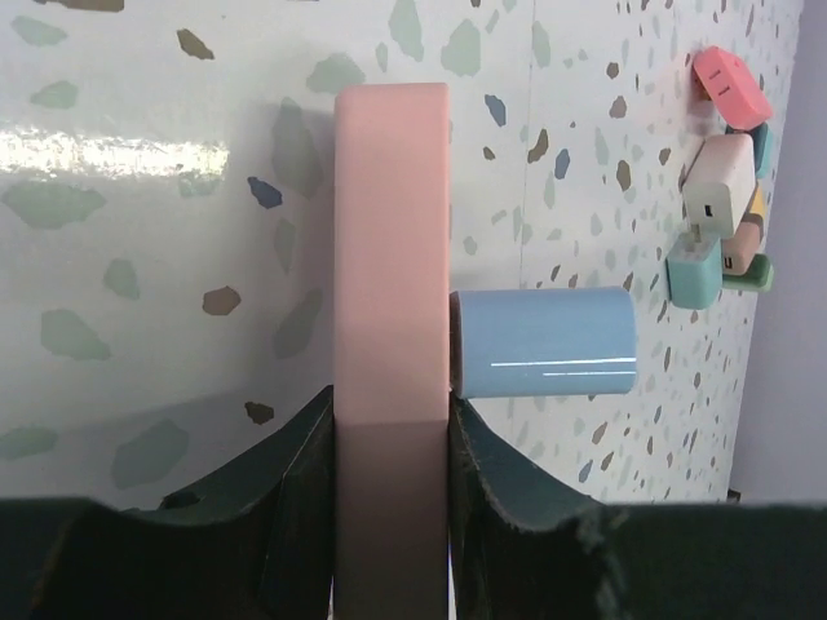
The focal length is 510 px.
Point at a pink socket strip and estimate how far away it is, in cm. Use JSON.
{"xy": [392, 128], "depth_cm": 11.5}
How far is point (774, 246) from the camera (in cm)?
60.1
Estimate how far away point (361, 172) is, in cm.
11.4
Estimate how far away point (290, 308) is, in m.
0.149
